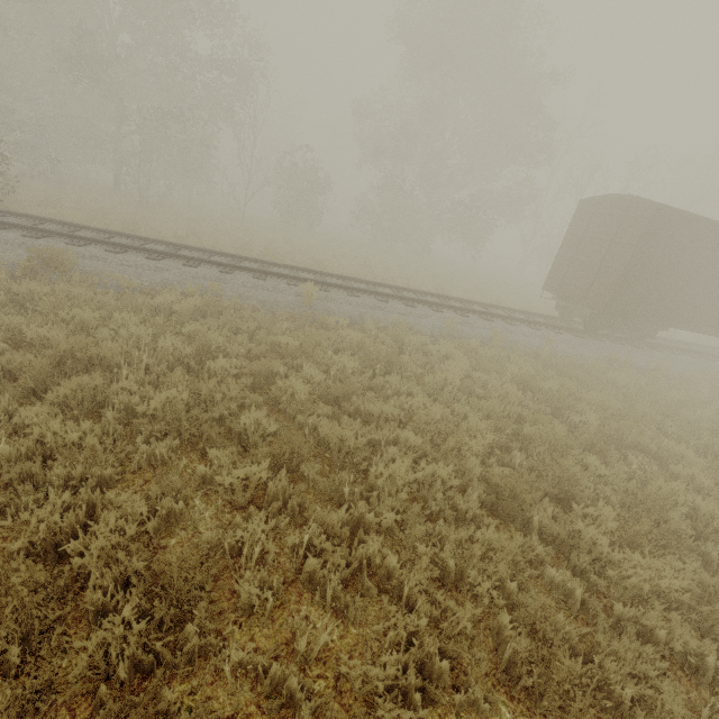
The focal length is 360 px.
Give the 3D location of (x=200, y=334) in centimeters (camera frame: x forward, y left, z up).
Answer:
(670, 296, 47)

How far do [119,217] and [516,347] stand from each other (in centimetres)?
1694

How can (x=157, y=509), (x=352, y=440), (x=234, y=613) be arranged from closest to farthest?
1. (x=234, y=613)
2. (x=157, y=509)
3. (x=352, y=440)

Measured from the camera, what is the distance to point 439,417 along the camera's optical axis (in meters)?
6.32

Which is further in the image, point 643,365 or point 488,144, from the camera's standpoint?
point 488,144

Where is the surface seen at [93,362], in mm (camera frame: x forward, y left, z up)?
(5629, 4160, -44)

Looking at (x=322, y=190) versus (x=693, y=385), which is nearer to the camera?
(x=693, y=385)

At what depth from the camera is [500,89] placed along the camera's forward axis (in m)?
26.4

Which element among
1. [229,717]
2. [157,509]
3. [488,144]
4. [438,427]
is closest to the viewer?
[229,717]

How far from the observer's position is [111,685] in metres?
2.59

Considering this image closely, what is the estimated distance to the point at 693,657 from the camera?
3.52 meters

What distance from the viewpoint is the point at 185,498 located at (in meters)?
3.94

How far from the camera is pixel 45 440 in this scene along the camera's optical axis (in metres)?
3.69

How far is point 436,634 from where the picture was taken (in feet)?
10.7

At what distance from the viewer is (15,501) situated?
339 centimetres

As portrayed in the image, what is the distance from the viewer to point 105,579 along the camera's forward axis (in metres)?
2.90

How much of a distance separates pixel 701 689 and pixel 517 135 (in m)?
31.3

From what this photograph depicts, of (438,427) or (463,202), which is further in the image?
(463,202)

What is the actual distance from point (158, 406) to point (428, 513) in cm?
376

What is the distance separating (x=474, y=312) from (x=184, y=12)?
1897 centimetres

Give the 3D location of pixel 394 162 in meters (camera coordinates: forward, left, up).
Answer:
(25.48, -2.51, 13.98)

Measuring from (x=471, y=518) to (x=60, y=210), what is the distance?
18.7m
